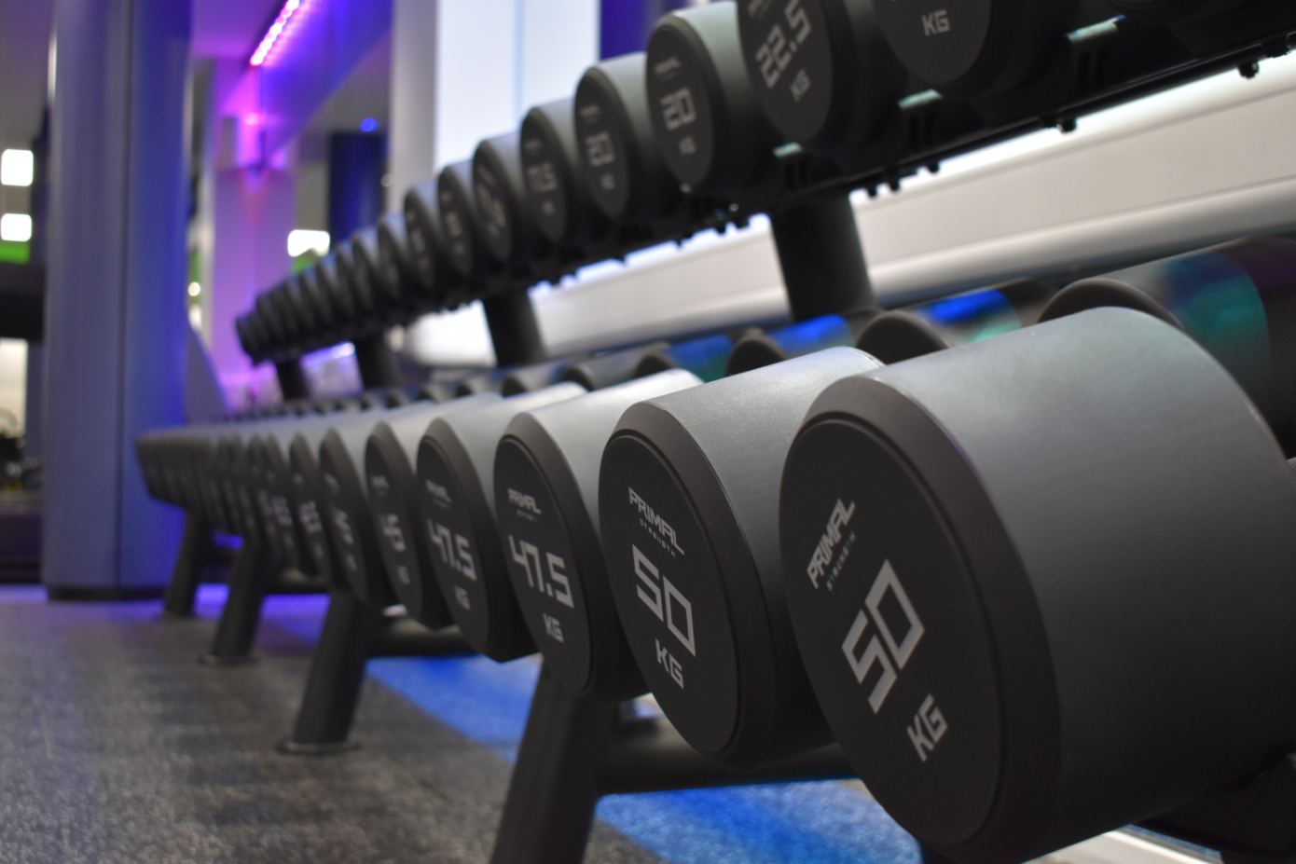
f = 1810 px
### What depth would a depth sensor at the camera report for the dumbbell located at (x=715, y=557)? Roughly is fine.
about 88 centimetres

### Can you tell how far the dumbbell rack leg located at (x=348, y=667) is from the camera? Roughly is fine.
about 212 centimetres

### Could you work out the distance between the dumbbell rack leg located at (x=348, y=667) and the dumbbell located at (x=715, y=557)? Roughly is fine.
about 132 centimetres

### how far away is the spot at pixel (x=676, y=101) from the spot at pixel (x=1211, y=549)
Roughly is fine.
about 81 centimetres

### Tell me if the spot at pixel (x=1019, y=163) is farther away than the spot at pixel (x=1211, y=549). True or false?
true

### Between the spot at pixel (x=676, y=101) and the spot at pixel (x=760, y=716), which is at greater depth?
the spot at pixel (x=676, y=101)

